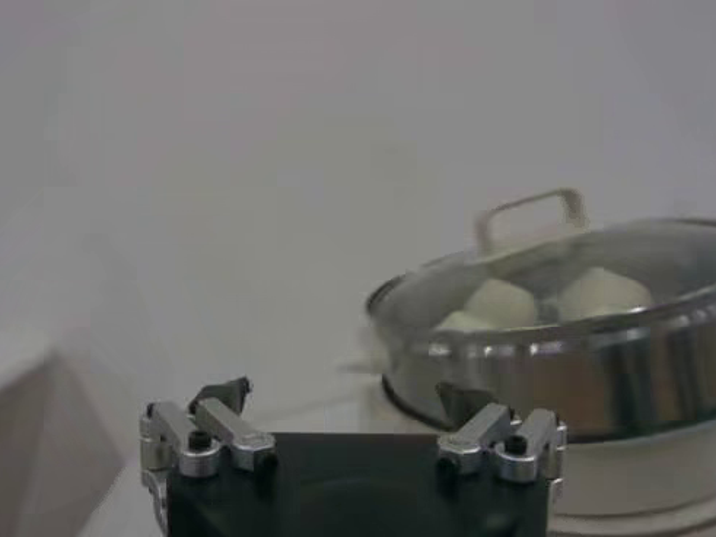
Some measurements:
- Would you say the spot at pixel (x=271, y=241) sits under 41 cm away from the camera? True or false?
= false
- How far is the spot at pixel (x=378, y=346) from me, looking through this camera? Use cm. A rough figure will do. Just the number.
= 39
- Work out how far the spot at pixel (x=589, y=483) is from the camera's viewpoint. Use cm. A rough figure will do. Just the number.
= 29
- Give an estimate of the distance between the spot at pixel (x=589, y=483) and the spot at pixel (x=3, y=165). Use cm. A rough figure will do. Just the number.
= 79
- How far into the scene is the spot at pixel (x=95, y=383), counting from the camera? Use cm. A rough figure will do. Just the number.
= 72
- what depth is the spot at pixel (x=3, y=165) at
Use cm. A rough figure will do. Just the number.
= 65
- Please identify which of the spot at pixel (x=422, y=337) and the spot at pixel (x=553, y=170) is nearest the camera.
= spot at pixel (x=422, y=337)
